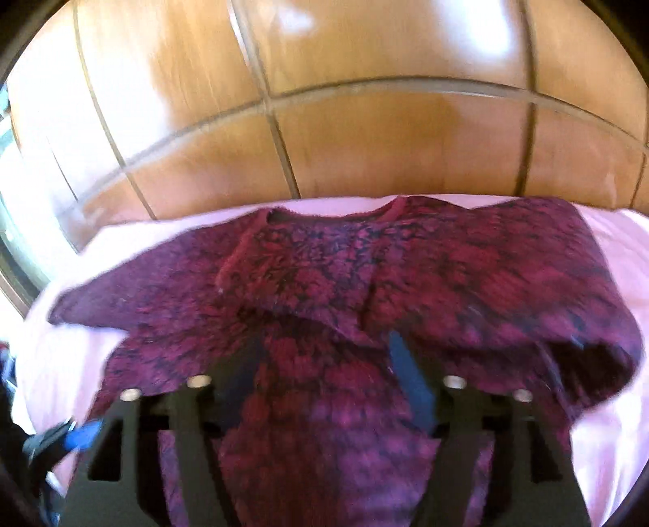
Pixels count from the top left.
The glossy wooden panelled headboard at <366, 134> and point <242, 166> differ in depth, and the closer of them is the glossy wooden panelled headboard at <366, 134>.
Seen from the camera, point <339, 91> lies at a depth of 293 millimetres.
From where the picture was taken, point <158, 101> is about 299 millimetres away.
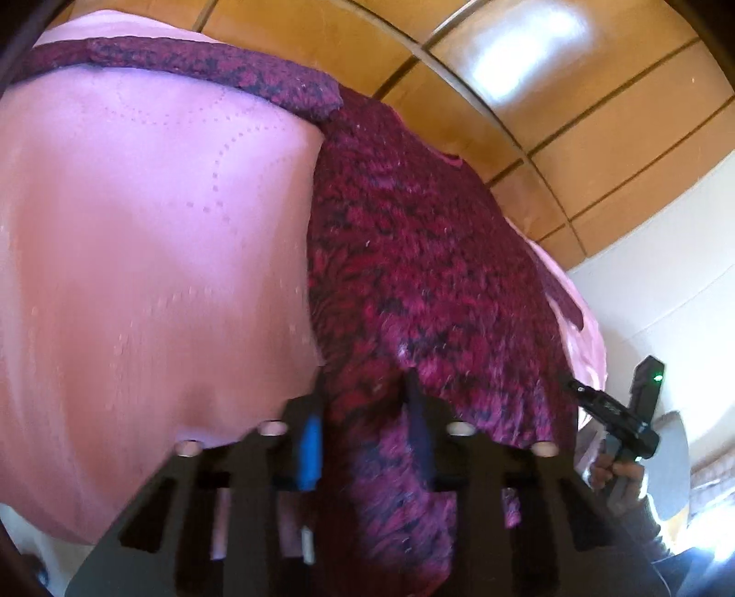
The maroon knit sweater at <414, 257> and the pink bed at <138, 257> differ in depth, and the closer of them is the pink bed.
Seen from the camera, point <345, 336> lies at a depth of 133 millimetres.
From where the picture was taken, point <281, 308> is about 132 millimetres away.
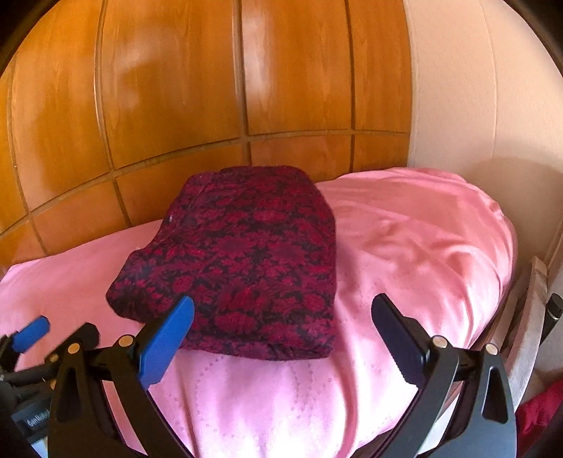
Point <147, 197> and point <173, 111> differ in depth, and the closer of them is point <173, 111>.
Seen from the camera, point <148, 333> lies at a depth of 69 millimetres.
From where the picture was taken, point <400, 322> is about 78 millimetres away.
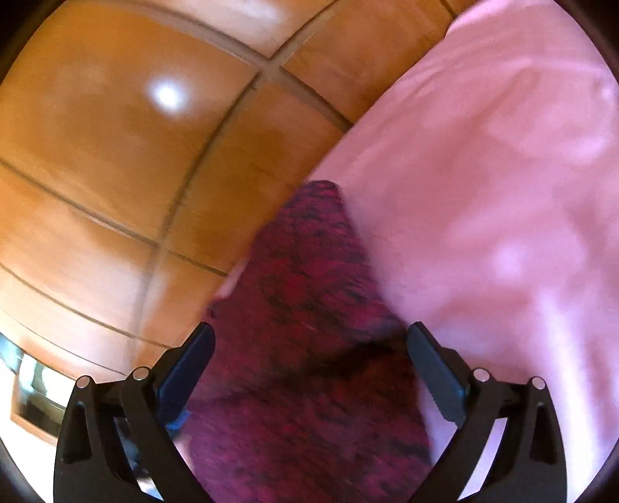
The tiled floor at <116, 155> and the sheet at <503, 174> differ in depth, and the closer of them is the sheet.
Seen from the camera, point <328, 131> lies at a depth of 387 millimetres.
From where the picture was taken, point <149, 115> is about 283 millimetres away.
